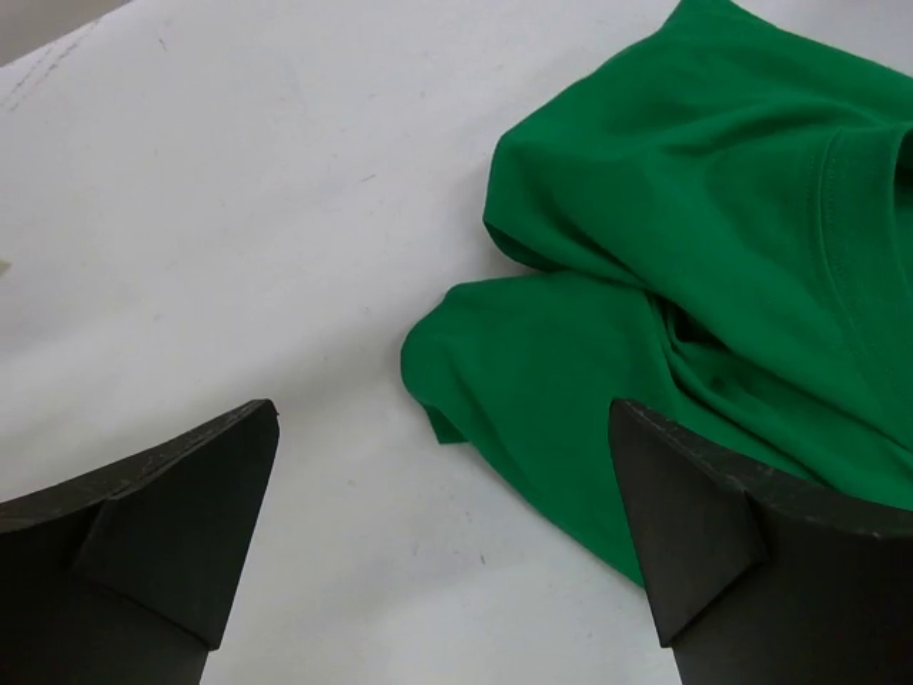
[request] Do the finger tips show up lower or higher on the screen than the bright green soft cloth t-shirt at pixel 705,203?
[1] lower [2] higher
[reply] [1]
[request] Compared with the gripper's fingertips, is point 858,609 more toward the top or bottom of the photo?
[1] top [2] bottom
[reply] [2]
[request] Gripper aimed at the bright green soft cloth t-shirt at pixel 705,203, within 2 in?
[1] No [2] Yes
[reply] [1]
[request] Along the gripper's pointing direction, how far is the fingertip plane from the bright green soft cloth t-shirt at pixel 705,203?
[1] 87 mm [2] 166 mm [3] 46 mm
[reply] [1]
